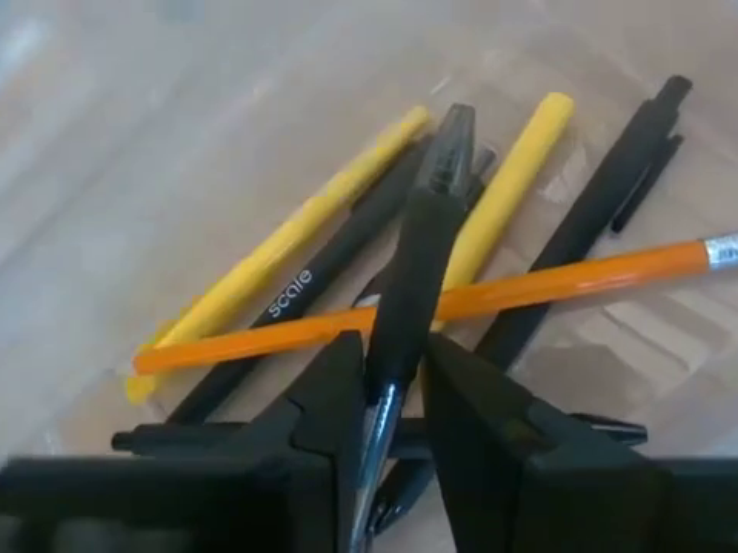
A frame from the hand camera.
Q: How far from the camera would you say the orange pencil @ x=583, y=274 is (inches)? Number only.
A: 5
Q: whats closer to the camera the black pen @ x=402, y=292 or the spot at pixel x=684, y=74
A: black pen @ x=402, y=292
Q: How far does the spot at pixel x=500, y=194 lie from the point of view of this shot (inches)? Number only.
A: 5
Q: Estimate the distance from the camera to the spot at pixel x=415, y=99. I need it in inches. Number only.
A: 7
Q: In this picture, how far from the camera is the spot at pixel x=174, y=185 (inches)? Number only.
A: 8
Q: So how far away from us is the spot at pixel x=359, y=145 in this picture (inches)? Number only.
A: 7
Q: Camera-to-spot at pixel x=234, y=318 range (inches)? Number only.
A: 7
